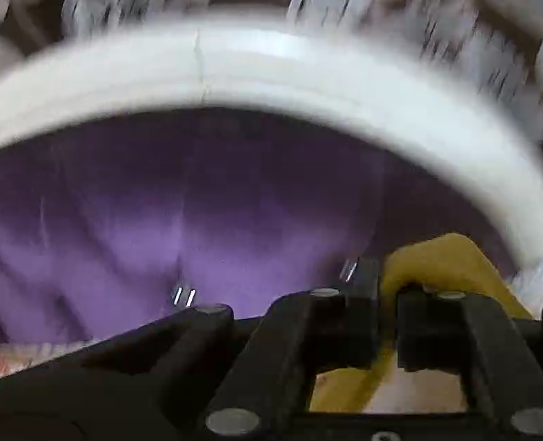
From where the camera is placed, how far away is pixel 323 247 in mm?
263

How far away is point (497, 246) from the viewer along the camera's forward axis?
10.39 inches

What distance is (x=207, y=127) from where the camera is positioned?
25.6 centimetres

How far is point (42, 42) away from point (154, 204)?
0.133m

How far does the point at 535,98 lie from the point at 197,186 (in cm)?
18.2

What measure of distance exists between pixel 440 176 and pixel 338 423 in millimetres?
211

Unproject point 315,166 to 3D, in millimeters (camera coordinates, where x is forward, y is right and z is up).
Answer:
(252, 22, 26)

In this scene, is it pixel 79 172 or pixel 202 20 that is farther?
pixel 79 172

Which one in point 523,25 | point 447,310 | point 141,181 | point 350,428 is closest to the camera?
point 350,428

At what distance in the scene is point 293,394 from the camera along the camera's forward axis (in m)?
0.070

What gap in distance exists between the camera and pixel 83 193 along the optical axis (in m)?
0.280

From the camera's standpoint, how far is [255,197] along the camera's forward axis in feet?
0.849

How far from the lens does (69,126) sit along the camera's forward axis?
278 mm

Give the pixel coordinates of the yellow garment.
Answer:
(439, 262)

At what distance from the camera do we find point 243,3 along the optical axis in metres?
0.247

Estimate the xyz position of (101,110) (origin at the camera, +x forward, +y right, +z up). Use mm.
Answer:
(270, -95, 56)

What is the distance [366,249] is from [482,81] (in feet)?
0.349

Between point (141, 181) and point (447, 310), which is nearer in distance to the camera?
point (447, 310)
